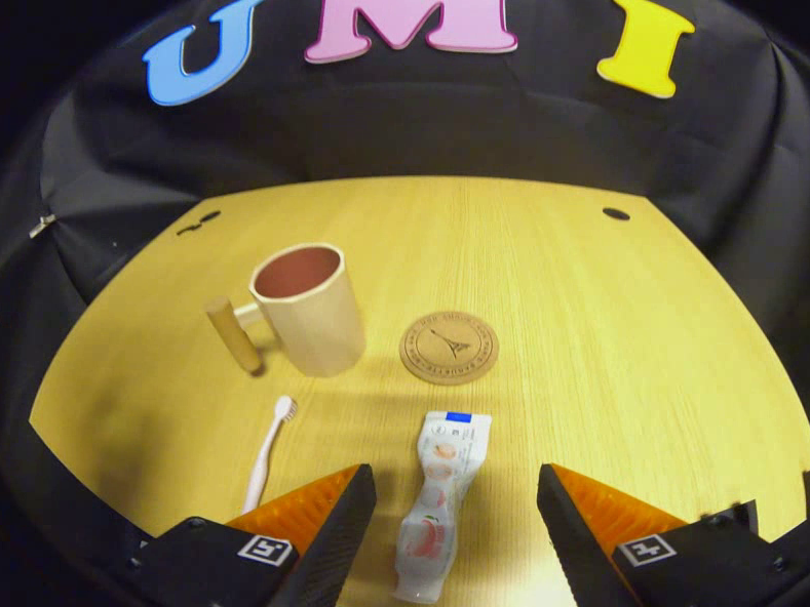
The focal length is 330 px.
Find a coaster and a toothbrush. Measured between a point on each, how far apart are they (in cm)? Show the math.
Coaster: pixel (449, 348), depth ≈ 31.1 cm
Toothbrush: pixel (266, 453), depth ≈ 21.8 cm
Offset across the image ≈ 17.4 cm
Depth offset = 31.1 − 21.8 = 9.3 cm
Straight-line distance = √(offset across the image² + depth offset²) = √(17.4² + 9.3²) = 19.7 cm
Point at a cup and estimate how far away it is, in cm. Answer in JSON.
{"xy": [315, 314], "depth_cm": 22.4}
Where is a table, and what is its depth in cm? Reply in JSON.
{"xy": [598, 361], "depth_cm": 29.7}
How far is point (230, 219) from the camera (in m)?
0.55
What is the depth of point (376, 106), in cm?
48.2
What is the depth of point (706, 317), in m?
0.35
